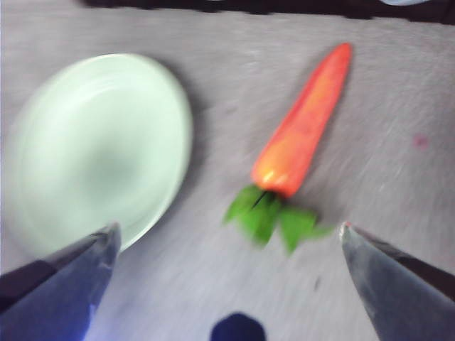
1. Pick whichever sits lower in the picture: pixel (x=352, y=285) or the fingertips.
pixel (x=352, y=285)
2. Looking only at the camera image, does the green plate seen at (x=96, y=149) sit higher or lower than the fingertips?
higher
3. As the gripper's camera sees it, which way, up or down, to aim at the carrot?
up
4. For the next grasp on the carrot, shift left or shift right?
right
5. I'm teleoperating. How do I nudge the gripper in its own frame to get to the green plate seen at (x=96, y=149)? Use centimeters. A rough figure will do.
14 centimeters to the left, 3 centimeters down and 21 centimeters forward
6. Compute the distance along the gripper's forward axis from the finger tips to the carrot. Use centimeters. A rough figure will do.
13 centimeters
